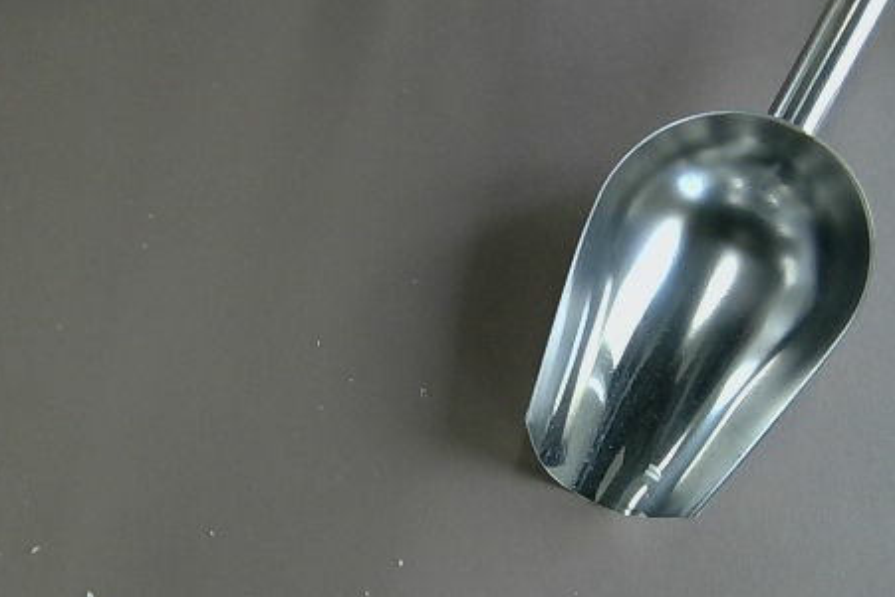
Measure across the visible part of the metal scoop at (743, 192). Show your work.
True size ≈ 8.5 cm
Endpoints: (638, 145), (870, 248)
Size in the image = √((870 - 638)² + (248 - 145)²) = 254 px
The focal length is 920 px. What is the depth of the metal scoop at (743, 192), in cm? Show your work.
Depth = focal length × true size / size in the image = 920 × 8.5 / 254 = 30.8 cm
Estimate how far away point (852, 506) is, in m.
0.338
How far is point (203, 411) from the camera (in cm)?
34.3
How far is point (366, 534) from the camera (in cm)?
33.6
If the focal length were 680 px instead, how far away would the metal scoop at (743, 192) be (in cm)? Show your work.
Depth = focal length × true size / size in the image = 680 × 8.5 / 254 = 22.8 cm
